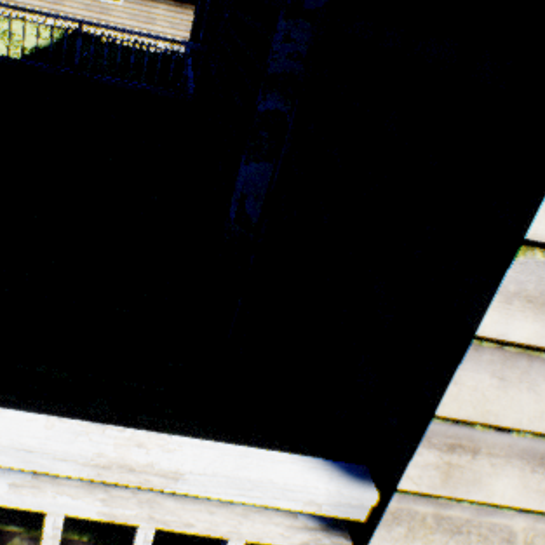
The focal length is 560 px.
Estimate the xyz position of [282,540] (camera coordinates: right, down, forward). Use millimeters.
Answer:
(4, 746, 1675)

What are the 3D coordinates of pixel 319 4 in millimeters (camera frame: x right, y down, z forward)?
(221, -1427, 2919)

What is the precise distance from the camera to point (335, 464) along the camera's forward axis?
166 cm

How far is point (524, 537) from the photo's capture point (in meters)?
1.68

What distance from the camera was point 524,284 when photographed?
1276 mm

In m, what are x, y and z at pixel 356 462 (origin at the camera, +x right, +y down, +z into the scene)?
(0.22, 0.55, 1.76)

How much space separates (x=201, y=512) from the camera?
5.32ft

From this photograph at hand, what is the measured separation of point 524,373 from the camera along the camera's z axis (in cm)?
140

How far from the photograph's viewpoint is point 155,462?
4.77 feet

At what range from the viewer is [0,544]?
7.23ft

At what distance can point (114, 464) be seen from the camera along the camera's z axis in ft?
4.71

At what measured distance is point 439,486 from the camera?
1546 mm

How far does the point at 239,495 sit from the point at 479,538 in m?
0.64
